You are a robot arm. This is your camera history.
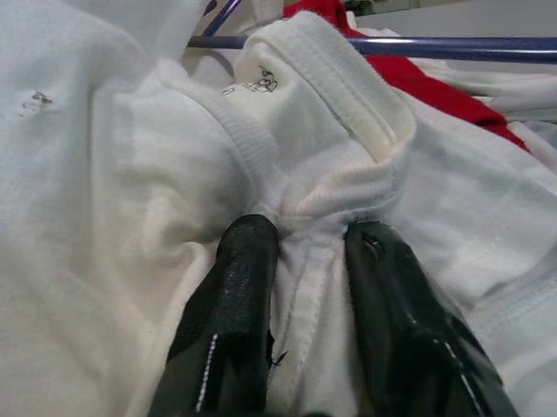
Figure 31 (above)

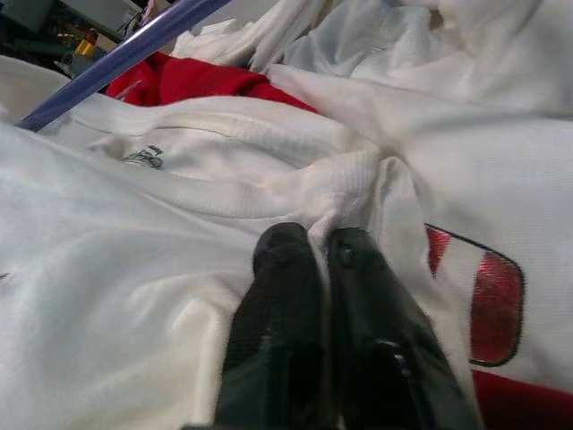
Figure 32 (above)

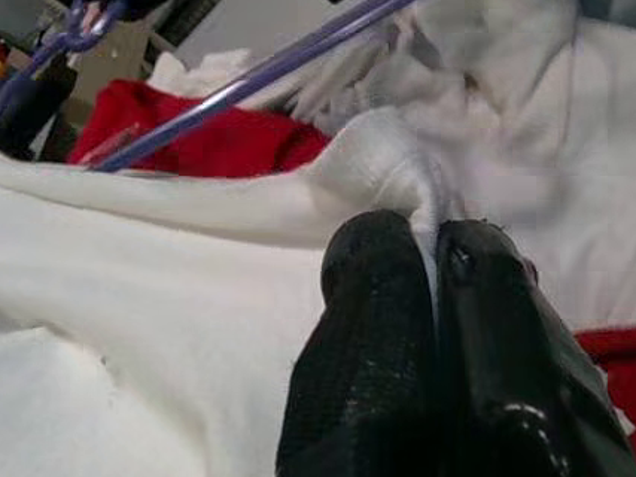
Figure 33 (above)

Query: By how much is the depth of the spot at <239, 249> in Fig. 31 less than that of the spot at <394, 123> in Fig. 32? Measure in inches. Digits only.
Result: 1.3
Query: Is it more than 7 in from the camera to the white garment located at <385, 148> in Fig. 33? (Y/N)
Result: N
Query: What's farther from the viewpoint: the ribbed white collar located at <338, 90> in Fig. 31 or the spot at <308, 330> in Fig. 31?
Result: ribbed white collar located at <338, 90> in Fig. 31
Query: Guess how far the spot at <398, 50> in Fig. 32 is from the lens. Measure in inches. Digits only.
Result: 5.0
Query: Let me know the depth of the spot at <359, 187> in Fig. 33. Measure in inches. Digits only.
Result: 3.8
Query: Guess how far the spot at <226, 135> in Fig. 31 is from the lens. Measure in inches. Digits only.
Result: 3.4
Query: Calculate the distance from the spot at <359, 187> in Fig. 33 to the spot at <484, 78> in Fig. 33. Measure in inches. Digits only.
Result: 6.0
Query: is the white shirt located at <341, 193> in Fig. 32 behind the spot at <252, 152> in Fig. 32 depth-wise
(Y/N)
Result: N
